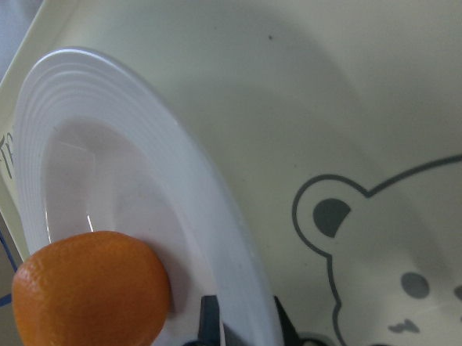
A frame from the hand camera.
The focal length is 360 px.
fingers -> the orange @ <92, 293>: lateral, vertical, depth? Answer in a sentence.
=> I'd say 6.6 cm left, 1.0 cm up and 0.3 cm forward.
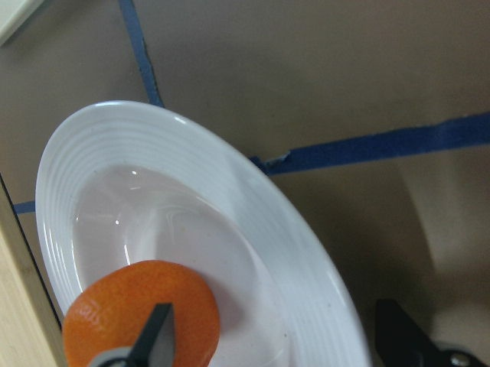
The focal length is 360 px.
fingers -> the orange @ <106, 319>: lateral, vertical, depth? Answer in a sentence.
=> I'd say 7.4 cm left, 0.2 cm down and 0.3 cm back.
